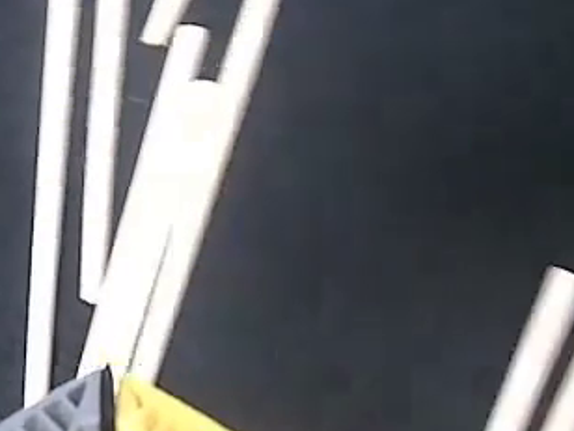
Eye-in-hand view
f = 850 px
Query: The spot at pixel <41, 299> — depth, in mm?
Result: 232 millimetres.
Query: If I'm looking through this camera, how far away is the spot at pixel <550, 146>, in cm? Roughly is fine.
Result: 25 centimetres.
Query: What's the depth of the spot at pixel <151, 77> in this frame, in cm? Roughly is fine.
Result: 23 centimetres.
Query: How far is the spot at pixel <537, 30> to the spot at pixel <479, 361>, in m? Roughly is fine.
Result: 0.09 metres.
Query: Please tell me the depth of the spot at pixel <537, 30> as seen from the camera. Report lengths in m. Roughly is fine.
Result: 0.24 metres.
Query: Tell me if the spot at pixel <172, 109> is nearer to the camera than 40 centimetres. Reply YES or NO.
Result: YES.
